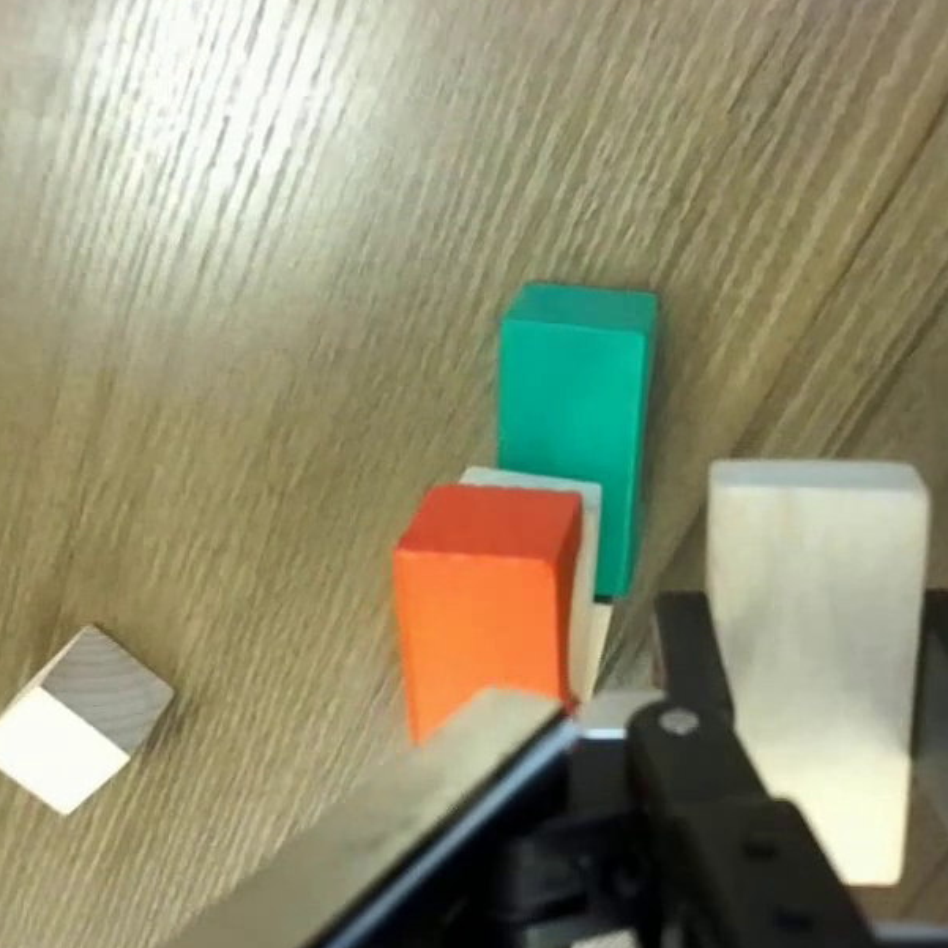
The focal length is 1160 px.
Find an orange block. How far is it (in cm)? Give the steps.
Pixel: (486, 551)
Opposite edges: (396, 610), (569, 621)
Size in the image = √((569 - 396)² + (621 - 610)²) = 173 px
Physical size ≈ 3.1 cm
Depth = focal length · physical size / size in the image = 1160 · 3.1 / 173 = 20.8 cm
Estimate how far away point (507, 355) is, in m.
0.231
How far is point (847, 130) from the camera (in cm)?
23.2
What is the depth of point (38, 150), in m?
0.250
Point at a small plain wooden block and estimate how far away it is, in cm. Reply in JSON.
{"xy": [541, 485], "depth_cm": 23.7}
